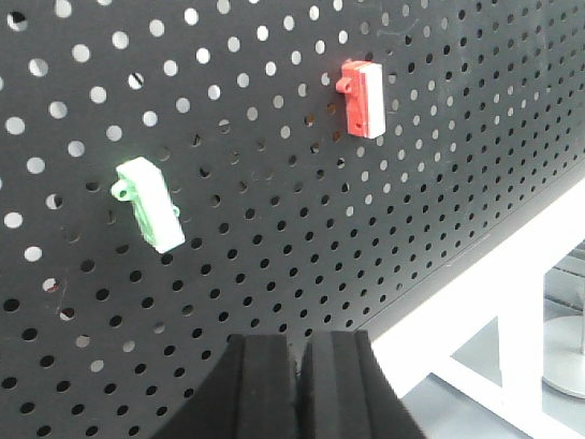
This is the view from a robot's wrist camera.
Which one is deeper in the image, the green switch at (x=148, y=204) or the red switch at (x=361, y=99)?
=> the red switch
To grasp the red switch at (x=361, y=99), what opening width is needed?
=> around 2.0 centimetres
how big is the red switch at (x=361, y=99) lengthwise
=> around 3.9 centimetres
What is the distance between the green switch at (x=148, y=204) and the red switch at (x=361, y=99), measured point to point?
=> around 12.4 centimetres
